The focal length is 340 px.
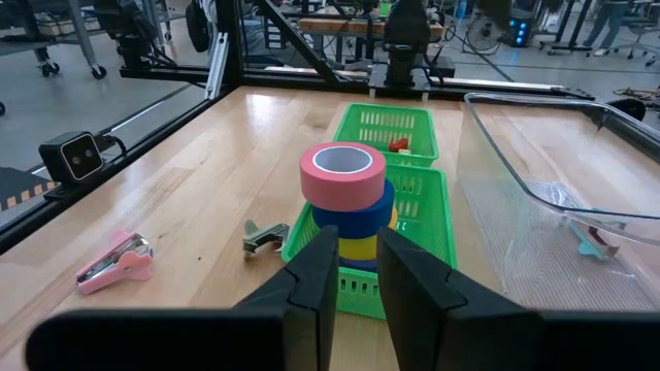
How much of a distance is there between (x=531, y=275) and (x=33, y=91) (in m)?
4.455

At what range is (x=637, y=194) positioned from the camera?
395mm

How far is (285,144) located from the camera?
488 mm

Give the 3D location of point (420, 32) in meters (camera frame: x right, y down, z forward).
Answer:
(0.172, -0.286, 0.625)

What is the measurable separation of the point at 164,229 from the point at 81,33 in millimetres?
4317

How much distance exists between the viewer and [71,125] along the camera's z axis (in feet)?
8.716

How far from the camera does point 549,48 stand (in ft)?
15.264

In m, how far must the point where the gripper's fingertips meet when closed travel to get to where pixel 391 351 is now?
0.148

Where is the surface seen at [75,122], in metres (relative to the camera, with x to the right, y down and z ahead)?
(-2.062, -0.509, 2.698)

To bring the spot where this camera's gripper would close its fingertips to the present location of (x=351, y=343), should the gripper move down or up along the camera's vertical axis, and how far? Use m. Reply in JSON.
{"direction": "down", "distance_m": 0.089}

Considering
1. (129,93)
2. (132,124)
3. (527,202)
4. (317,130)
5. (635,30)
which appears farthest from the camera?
(635,30)

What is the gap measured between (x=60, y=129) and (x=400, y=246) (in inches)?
129.82

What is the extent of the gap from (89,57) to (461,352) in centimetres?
465.5

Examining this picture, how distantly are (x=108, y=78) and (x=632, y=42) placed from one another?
6476 mm

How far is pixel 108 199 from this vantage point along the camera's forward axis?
1.188 feet

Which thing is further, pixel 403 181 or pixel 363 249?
pixel 403 181

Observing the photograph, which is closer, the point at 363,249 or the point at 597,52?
the point at 363,249

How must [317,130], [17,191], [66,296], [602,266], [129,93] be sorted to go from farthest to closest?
1. [129,93]
2. [17,191]
3. [317,130]
4. [602,266]
5. [66,296]

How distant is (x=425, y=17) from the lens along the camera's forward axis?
0.608 metres

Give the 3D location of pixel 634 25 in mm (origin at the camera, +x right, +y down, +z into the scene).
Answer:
(3952, -2058, 4293)

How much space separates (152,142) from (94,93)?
359.1 cm

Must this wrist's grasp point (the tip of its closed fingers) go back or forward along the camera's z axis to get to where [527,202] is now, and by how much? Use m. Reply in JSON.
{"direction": "forward", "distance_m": 0.104}

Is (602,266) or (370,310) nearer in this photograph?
(370,310)

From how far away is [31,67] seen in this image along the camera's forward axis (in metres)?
3.884

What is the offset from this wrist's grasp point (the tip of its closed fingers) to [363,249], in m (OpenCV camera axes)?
(0.014, 0.028, 0.128)

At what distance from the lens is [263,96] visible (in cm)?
67.7

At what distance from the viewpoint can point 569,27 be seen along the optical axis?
450.9 cm
